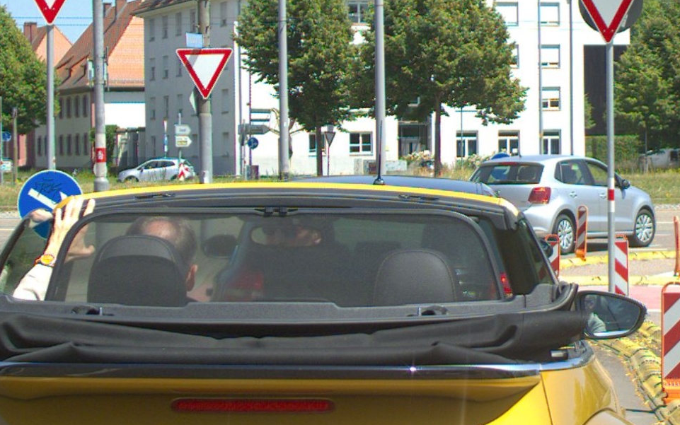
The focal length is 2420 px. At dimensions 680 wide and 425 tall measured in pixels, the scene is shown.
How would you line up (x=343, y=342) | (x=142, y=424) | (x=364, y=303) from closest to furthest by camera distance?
(x=142, y=424), (x=343, y=342), (x=364, y=303)

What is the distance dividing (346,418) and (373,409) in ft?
0.55

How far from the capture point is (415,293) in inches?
226

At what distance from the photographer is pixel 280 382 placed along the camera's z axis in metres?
4.70

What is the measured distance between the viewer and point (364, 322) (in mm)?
5715

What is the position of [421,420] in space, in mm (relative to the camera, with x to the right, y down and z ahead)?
(153, 389, 4571)

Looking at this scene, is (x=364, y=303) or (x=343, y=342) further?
(x=364, y=303)

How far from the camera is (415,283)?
18.7 ft

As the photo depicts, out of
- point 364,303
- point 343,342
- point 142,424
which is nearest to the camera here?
point 142,424

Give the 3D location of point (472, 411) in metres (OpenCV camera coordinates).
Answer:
(0.25, 0.37, 4.50)

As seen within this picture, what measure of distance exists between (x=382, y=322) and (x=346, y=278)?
132mm

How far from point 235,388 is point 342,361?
0.73ft

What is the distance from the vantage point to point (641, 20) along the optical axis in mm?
21391

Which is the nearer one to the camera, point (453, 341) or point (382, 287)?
point (453, 341)

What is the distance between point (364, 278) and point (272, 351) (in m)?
1.04

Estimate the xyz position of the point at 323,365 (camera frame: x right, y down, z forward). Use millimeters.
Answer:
(-33, 296, 4737)

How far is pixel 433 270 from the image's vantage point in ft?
18.8

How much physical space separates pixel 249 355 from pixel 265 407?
312 mm

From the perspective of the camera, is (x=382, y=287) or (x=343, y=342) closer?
(x=343, y=342)

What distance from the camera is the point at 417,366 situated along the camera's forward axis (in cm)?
478

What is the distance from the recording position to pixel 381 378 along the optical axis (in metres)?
4.72

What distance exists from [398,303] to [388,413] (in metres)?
1.29

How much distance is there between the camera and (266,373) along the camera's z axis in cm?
480
